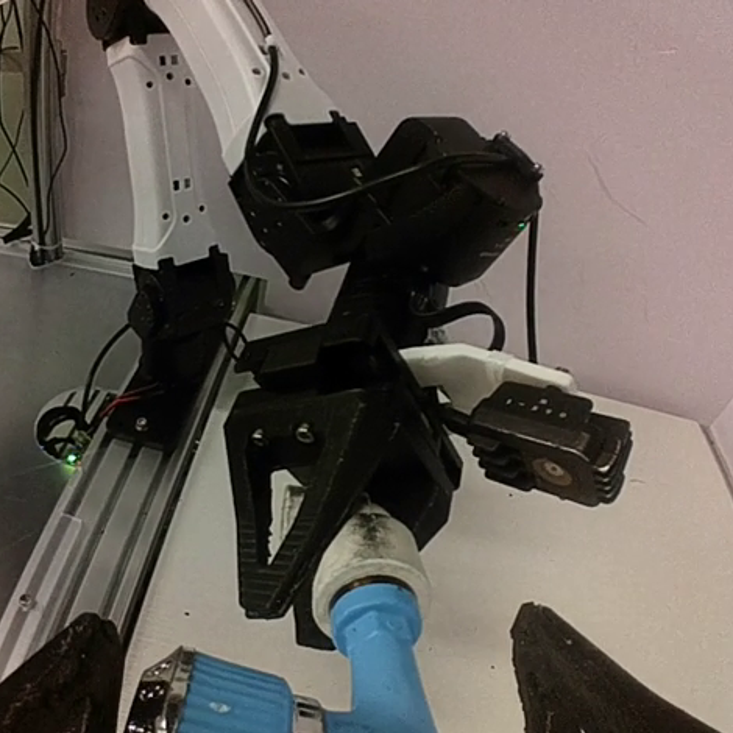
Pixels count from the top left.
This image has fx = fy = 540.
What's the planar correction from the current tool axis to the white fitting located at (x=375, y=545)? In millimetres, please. Right: 17 millimetres; down: 29 millimetres.
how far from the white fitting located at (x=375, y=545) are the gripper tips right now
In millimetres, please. 67 millimetres.
